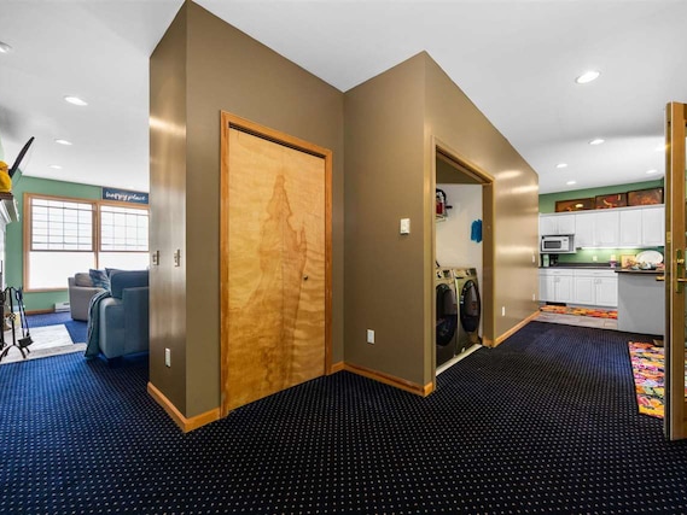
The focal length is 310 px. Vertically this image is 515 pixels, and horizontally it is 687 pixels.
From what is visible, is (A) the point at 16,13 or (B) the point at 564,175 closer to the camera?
(A) the point at 16,13

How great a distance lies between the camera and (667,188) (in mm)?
1743

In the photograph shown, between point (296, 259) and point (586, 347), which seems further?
point (586, 347)

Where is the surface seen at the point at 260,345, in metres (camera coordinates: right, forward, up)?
(-0.60, 2.28, -0.64)

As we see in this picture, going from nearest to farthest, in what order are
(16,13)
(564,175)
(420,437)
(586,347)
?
(420,437) → (16,13) → (586,347) → (564,175)

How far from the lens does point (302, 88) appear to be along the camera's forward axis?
2553 millimetres

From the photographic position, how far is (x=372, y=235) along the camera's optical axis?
2626 millimetres

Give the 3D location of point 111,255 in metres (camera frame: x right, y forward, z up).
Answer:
(-5.11, 7.14, 0.05)

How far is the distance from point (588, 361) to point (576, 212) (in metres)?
5.04

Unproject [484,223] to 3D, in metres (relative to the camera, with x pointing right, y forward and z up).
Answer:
(1.66, 3.59, 0.40)

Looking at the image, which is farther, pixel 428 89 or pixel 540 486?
pixel 428 89

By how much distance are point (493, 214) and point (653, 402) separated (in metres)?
2.14

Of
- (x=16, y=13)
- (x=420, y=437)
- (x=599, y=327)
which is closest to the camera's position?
(x=420, y=437)

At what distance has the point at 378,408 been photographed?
6.94ft

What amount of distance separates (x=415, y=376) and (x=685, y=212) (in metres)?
1.92

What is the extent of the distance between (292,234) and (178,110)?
109 cm

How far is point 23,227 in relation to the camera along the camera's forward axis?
6.06 m

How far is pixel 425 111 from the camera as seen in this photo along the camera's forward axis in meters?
2.30

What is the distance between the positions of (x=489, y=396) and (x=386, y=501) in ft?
4.36

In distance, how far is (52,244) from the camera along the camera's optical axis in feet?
21.0

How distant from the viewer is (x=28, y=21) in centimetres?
218

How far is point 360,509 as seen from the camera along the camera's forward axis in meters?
1.27

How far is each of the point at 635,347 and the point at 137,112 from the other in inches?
240
